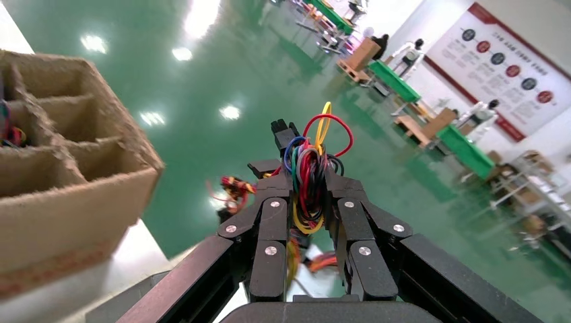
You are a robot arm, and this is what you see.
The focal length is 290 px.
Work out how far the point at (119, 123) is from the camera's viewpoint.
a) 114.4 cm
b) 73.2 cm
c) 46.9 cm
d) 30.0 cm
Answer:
c
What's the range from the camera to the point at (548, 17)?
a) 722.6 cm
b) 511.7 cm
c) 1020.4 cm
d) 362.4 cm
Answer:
b
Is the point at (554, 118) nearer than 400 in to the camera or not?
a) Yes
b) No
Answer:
a
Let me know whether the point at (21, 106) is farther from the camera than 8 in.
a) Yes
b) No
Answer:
a
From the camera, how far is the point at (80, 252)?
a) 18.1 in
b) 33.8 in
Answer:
a
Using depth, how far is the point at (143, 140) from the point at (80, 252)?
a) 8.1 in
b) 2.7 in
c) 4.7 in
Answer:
a
